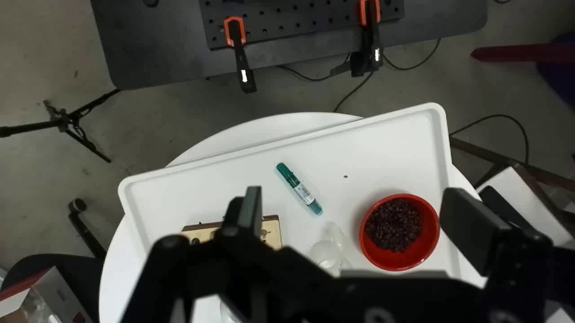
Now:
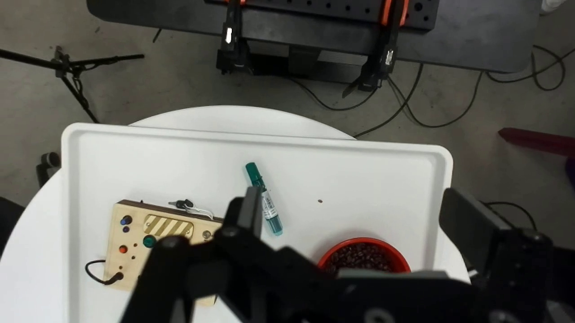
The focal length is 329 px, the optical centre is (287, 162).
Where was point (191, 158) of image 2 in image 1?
[229, 175]
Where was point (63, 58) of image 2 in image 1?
[60, 112]
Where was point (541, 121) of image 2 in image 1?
[507, 32]
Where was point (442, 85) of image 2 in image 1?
hidden
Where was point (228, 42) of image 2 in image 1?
[245, 81]
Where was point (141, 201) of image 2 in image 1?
[199, 222]
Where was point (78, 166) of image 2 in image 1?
[138, 212]
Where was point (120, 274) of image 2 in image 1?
hidden
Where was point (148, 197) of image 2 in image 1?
[204, 218]
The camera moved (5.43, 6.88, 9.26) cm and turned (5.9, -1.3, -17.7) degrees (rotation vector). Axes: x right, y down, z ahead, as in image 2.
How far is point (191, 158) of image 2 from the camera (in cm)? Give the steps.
Same point in image 1: (229, 175)
Lens distortion: small
With the camera's turn undone = (229, 175) rotated by (-5.9, 1.3, 17.7) degrees = (230, 191)
Disparity in x = 230 - 191 = 39 px
Pixels from centre = 230 - 287 = -57 px
Depth = (focal length * move right - pixels from centre * move ahead) / disparity = (329 * 5.43 - (-57) * 9.26) / 39 = (1786.47 - (-527.82)) / 39 = 2314.29 / 39 = 59.3 cm
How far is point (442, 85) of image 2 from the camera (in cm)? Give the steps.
Same point in image 1: hidden, so can't triangulate
Depth by eye ≈ 134.5 cm
